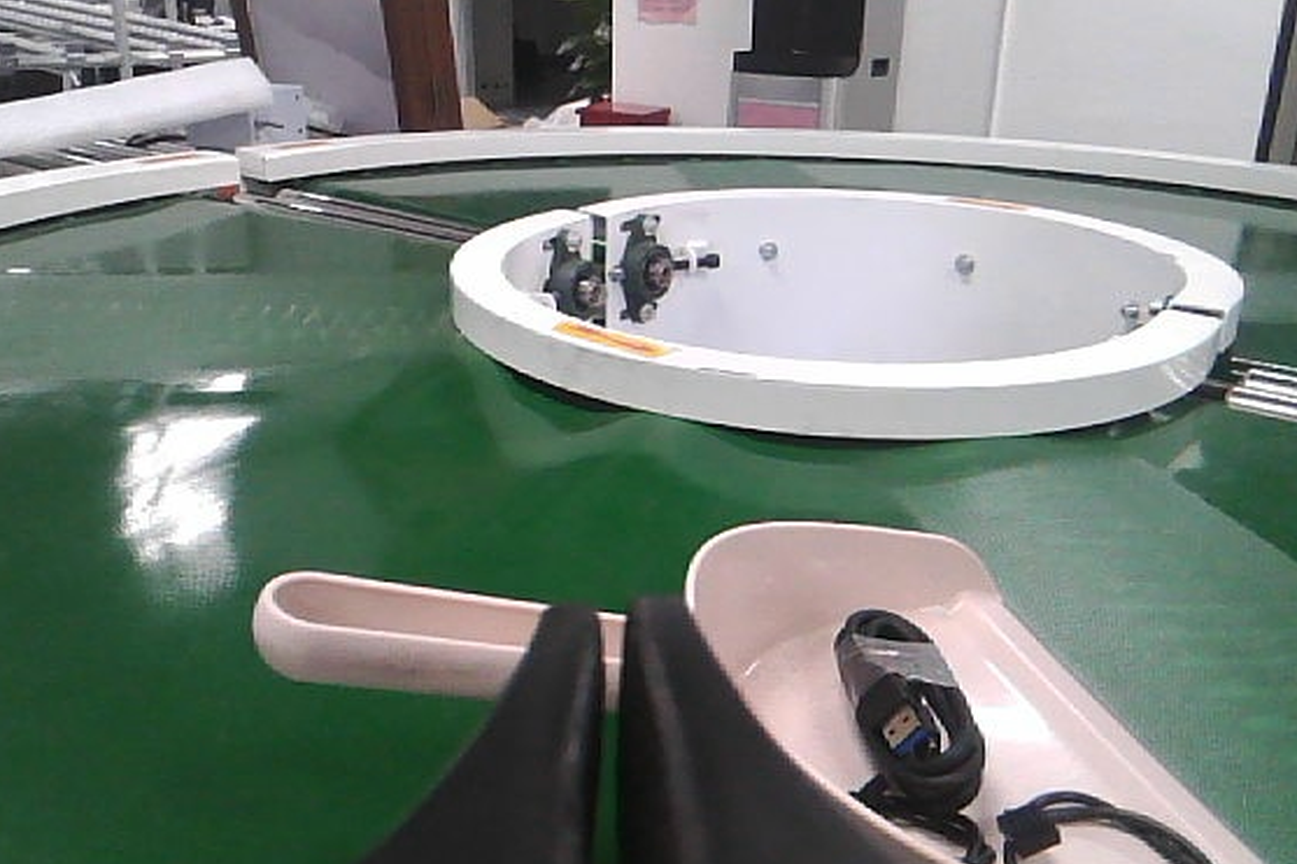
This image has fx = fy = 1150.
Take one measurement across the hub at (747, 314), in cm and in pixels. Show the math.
Physical size ≈ 52.5 cm
Edges: (452, 314), (1239, 314)
Apparent size = 1239 - 452 = 787 px
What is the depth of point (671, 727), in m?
0.089
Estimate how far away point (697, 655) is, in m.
0.101
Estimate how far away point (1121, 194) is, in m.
1.428
